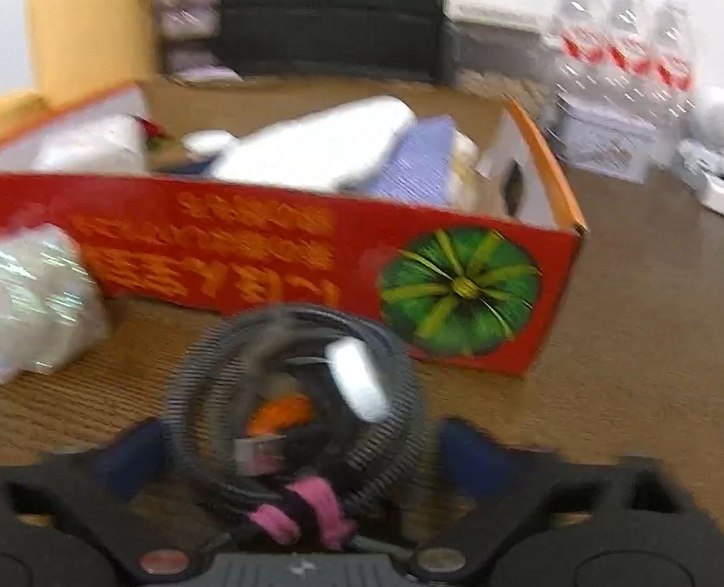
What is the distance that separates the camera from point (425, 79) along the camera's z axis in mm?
452

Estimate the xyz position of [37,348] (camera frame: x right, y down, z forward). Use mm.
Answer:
(-128, 21, 155)

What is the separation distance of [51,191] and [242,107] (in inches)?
8.91

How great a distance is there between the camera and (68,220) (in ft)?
0.601

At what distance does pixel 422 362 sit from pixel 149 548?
0.149 m

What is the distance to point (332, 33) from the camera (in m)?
0.451

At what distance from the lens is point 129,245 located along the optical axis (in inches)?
7.30

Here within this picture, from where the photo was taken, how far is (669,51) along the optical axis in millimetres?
412

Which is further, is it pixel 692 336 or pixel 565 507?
pixel 692 336

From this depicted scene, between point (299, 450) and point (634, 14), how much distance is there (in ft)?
1.928

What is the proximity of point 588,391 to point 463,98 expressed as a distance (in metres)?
0.239

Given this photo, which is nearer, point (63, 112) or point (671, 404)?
point (671, 404)

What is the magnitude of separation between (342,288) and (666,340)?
0.181 m

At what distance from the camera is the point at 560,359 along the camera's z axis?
7.93 inches

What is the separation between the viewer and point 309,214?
16.2cm

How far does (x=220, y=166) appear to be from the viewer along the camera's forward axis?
0.257m

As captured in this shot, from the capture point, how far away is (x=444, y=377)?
18.7 centimetres

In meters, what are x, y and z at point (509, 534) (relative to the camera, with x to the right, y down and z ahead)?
(0.023, 0.036, 0.063)

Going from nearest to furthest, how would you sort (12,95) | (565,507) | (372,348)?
1. (565,507)
2. (372,348)
3. (12,95)

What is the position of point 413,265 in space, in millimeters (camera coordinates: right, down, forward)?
(18, -10, 167)

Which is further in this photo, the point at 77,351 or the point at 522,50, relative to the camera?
the point at 522,50

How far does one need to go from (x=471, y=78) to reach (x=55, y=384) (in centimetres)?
44.6

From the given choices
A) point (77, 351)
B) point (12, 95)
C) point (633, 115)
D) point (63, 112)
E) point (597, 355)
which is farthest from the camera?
point (633, 115)
